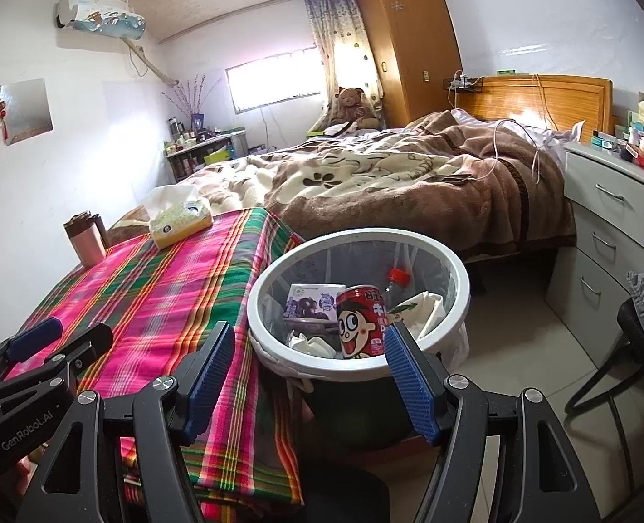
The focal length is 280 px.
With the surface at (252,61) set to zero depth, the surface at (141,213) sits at -134.4 cm.
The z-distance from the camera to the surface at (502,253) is 67.0 cm.
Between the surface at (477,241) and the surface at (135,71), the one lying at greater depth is the surface at (135,71).
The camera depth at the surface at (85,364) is 10.3 cm.
